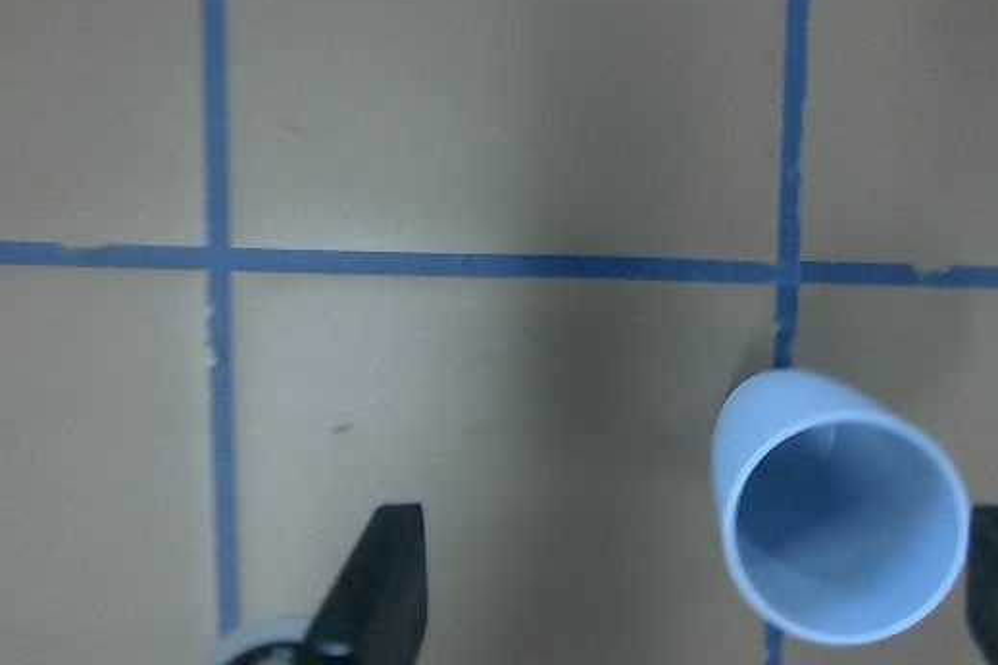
How far do I shift left or right to line up with the cup @ (843,506)?
A) right: 76 mm B) left: 76 mm
A
Give me the range from the camera to the cup @ (843,506).
A) 621 mm B) 360 mm
B
